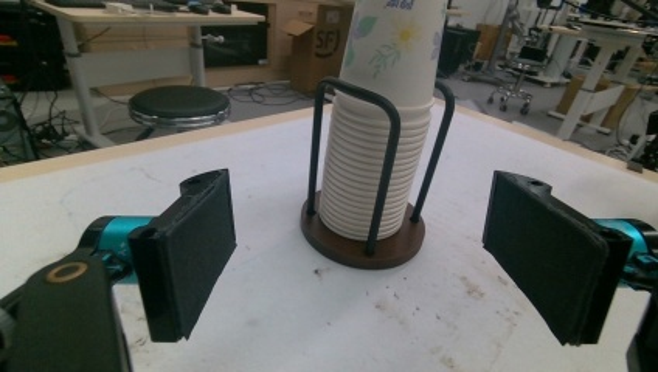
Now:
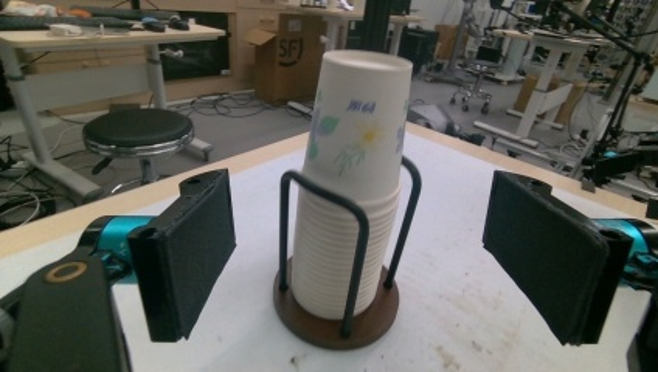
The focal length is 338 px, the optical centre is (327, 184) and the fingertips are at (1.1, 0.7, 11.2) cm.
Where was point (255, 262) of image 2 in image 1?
[284, 194]
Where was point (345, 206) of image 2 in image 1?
[377, 103]
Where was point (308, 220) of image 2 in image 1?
[340, 132]
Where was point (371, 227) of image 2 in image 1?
[402, 137]
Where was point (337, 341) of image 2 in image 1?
[361, 257]
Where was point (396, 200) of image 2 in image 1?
[429, 115]
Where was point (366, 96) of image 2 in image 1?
out of view
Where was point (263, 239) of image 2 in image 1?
[291, 177]
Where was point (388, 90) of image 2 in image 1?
out of view
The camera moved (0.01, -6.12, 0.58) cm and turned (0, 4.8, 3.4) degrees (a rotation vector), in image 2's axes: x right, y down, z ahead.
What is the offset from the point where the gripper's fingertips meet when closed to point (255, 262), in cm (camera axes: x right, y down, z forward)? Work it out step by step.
Same point in image 1: (284, 194)
Lens distortion: small
Without the rotation = (284, 194) rotated by (0, -4.8, -3.4) degrees = (256, 198)
Shift in y = 198 − 262 = -64 px
Pixels from centre = 198 − 184 = 14 px
Depth = (focal length × move down − pixels from centre × move ahead) ÷ shift = (338 × (-6.12) − 14 × 0.58) ÷ (-64) = (-2068.56 − 8.12) ÷ (-64) = -2076.68 ÷ (-64) = 32.4 cm
Right of the camera = (x − centre x) × depth ÷ focal length = (255 − 327) × 32.4 ÷ 338 = -6.9 cm
Down from the camera = (y − centre y) × depth ÷ focal length = (262 − 184) × 32.4 ÷ 338 = 7.5 cm
From the fingertips = (right, down, depth) − fingertips = (-6.9, 7.5, 32.4) − (1.1, 0.7, 11.2) = (-8.0, 6.8, 21.2) cm
Would the fingertips close on that exact spot? no
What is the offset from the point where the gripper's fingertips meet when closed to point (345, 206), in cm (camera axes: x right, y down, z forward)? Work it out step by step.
Same point in image 1: (377, 103)
Lens distortion: small
Without the rotation = (377, 103) rotated by (0, -4.8, -3.4) degrees = (344, 102)
Shift in y = 102 − 206 = -104 px
Pixels from centre = 102 − 184 = -82 px
Depth = (focal length × move down − pixels from centre × move ahead) ÷ shift = (338 × (-6.12) − (-82) × 0.58) ÷ (-104) = (-2068.56 − (-47.56)) ÷ (-104) = -2021 ÷ (-104) = 19.4 cm
Right of the camera = (x − centre x) × depth ÷ focal length = (345 − 327) × 19.4 ÷ 338 = 1.0 cm
Down from the camera = (y − centre y) × depth ÷ focal length = (206 − 184) × 19.4 ÷ 338 = 1.3 cm
From the fingertips = (right, down, depth) − fingertips = (1.0, 1.3, 19.4) − (1.1, 0.7, 11.2) = (-0.1, 0.6, 8.2) cm
Would the fingertips close on that exact spot? no
